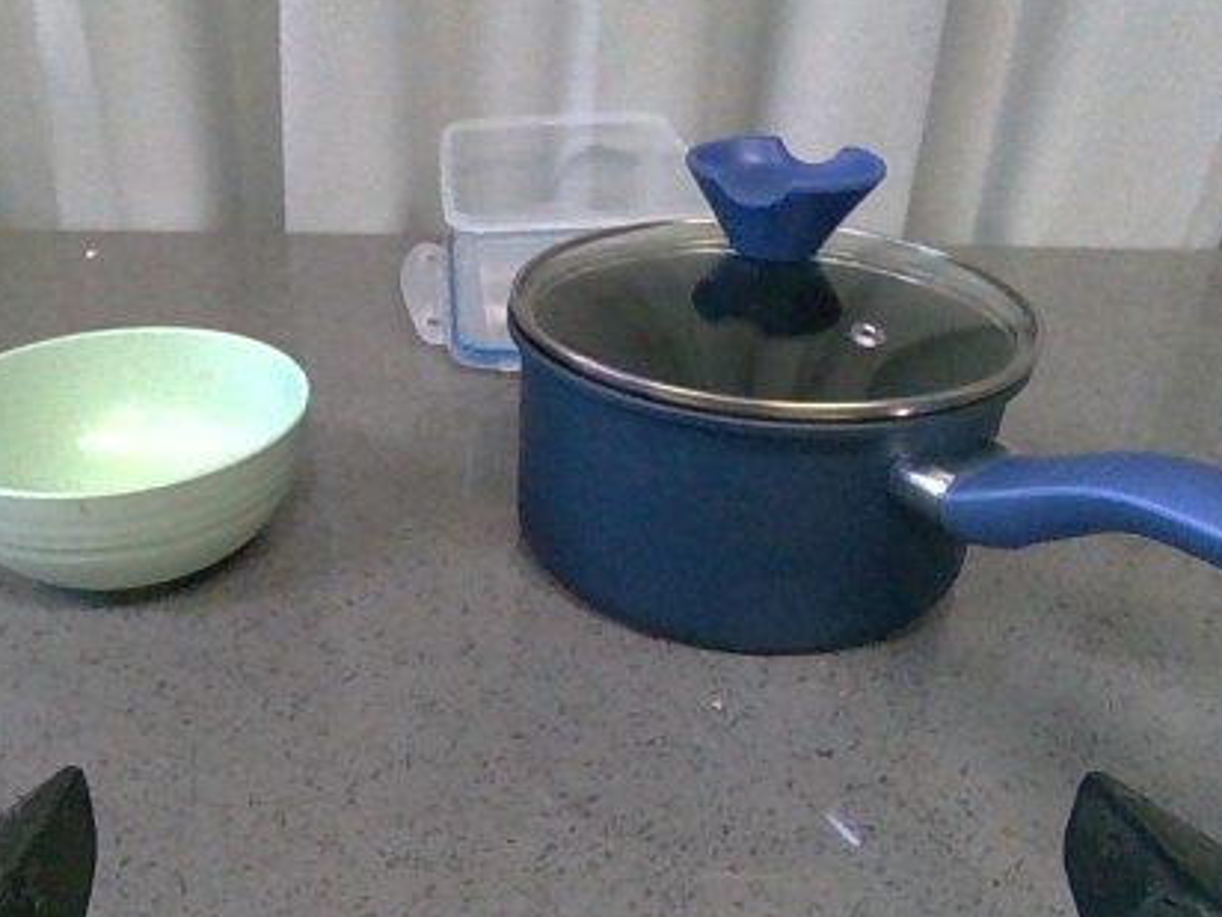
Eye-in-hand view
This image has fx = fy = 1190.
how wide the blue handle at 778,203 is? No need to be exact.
~5 cm
